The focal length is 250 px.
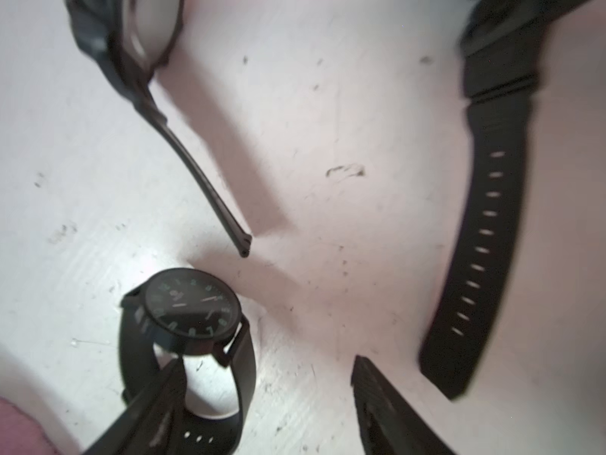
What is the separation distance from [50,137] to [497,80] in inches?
7.92

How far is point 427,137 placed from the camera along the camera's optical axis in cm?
12.0

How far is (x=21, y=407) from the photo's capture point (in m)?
0.125

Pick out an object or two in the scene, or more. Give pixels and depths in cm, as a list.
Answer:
- round dark dial [192,305]: 9.4 cm

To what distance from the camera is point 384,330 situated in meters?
0.126

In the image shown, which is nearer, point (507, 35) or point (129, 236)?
point (507, 35)

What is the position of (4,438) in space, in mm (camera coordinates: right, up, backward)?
(-160, -106, -117)

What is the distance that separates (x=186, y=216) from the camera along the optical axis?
11.8cm

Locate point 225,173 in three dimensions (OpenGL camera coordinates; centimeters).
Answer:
(-3.8, 2.4, -11.7)

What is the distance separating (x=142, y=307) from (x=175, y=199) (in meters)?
0.052

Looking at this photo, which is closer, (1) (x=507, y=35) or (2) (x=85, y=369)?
(1) (x=507, y=35)

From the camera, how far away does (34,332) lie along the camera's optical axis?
122 millimetres

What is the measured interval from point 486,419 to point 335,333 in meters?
0.078

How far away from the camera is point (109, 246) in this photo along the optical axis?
119mm

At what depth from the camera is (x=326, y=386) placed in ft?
0.420

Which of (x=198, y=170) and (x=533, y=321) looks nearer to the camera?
(x=198, y=170)

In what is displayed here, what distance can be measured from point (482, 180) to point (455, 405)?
3.82 inches

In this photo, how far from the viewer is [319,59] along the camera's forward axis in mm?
116
